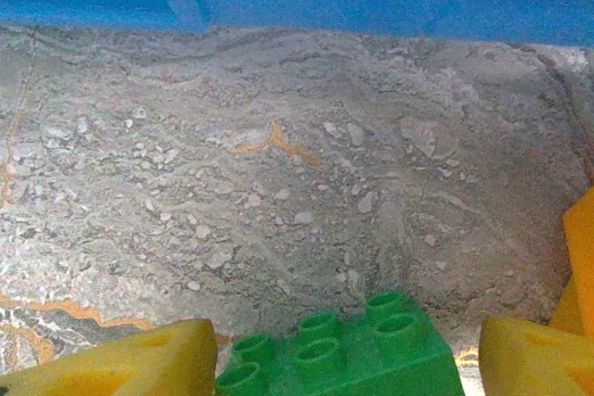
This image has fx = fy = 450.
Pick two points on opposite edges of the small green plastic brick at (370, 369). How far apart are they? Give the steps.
Physical span ≈ 4.7 cm
Edge pixels: (225, 369), (456, 369)
Span in pixels = 456 − 225 = 231 px
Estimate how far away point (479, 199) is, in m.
0.111
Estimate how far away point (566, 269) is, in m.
0.112
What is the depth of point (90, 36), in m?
0.106
